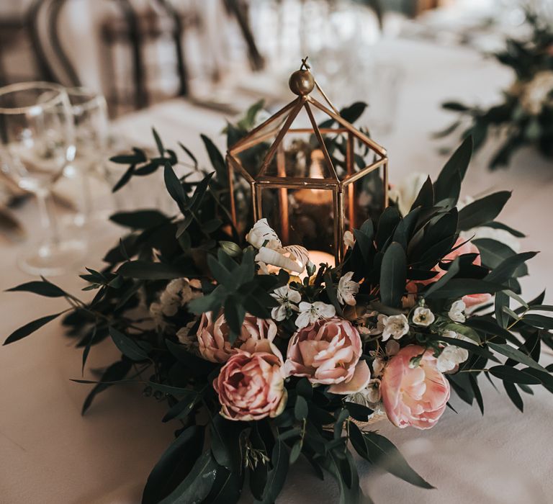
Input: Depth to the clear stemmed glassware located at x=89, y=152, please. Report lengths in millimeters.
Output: Roughly 1167 millimeters.
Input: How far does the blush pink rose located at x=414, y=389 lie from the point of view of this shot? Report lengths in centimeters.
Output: The blush pink rose located at x=414, y=389 sits about 71.5 centimeters away.
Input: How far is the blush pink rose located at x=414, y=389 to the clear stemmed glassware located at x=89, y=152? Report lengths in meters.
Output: Estimated: 0.622 meters.
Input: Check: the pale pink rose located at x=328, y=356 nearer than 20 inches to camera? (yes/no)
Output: No
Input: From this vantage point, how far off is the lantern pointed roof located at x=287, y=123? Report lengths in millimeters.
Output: 736 millimeters.
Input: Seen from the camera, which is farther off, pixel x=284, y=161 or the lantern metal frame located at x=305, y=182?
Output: Pixel x=284, y=161 lies farther out.
